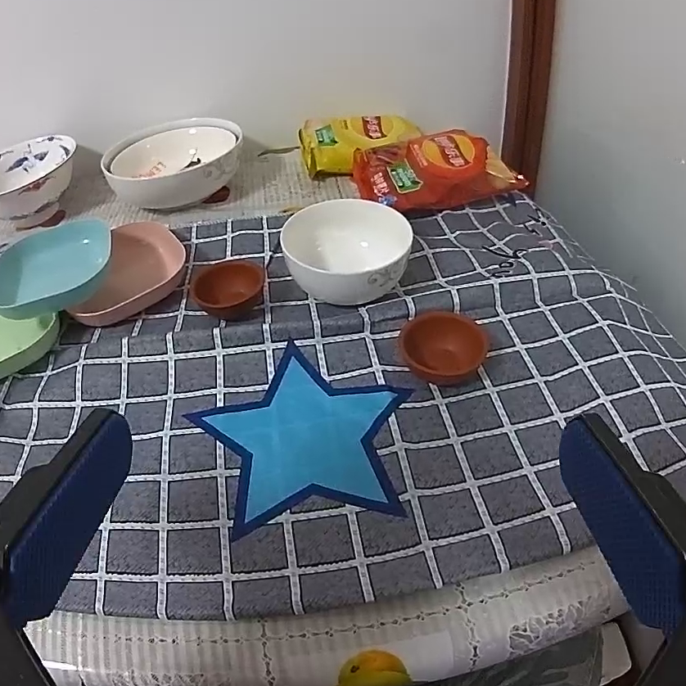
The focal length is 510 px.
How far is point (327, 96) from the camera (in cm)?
74.1
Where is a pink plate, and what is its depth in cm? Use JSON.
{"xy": [147, 261], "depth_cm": 53.0}
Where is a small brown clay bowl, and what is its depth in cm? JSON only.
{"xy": [443, 346], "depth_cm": 41.3}
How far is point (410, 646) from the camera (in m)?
0.237
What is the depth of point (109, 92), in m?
0.668
